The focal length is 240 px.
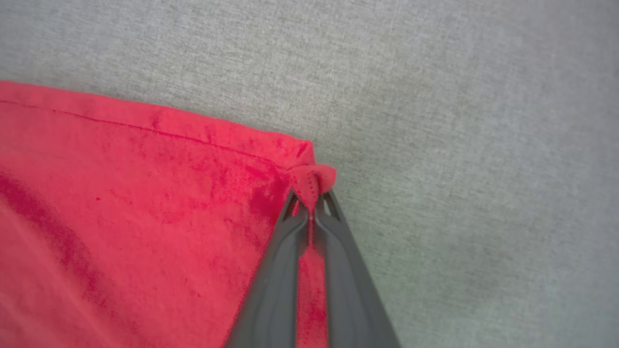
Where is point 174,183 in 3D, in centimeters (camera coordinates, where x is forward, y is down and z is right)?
(11.7, 0.6, -6.6)

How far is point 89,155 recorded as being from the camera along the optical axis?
11.6 centimetres

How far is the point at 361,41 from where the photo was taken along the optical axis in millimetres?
123

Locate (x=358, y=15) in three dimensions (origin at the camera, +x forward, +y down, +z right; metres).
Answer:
(0.123, -0.082, 0.026)

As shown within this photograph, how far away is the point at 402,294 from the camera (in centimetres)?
12.7

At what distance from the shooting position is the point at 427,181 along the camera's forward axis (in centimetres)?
12.5

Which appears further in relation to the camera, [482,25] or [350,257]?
[482,25]

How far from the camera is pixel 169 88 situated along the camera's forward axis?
0.395ft

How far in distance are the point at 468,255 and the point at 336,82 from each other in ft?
0.386

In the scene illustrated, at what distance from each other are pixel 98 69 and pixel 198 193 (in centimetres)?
8.5

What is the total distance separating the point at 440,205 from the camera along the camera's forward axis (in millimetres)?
125

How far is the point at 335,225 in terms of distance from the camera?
0.248ft

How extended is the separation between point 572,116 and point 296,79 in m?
0.158

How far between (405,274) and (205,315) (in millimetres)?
107

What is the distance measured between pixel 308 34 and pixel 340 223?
0.326ft

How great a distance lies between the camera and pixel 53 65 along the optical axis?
120 millimetres

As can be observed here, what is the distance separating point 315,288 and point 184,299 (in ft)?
0.225

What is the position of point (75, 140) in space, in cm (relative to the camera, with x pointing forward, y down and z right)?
(11.5, -1.6, -11.8)

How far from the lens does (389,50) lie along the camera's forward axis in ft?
0.404

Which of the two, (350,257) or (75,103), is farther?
(75,103)
